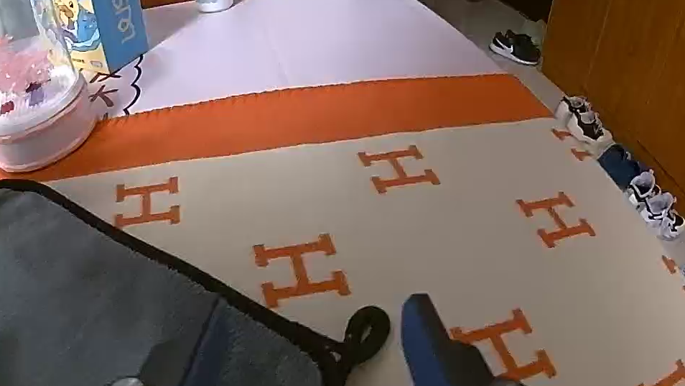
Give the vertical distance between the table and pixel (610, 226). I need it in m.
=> Its height is 0.000 metres.
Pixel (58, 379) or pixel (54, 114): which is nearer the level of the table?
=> Pixel (58, 379) is lower.
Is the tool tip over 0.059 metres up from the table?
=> yes
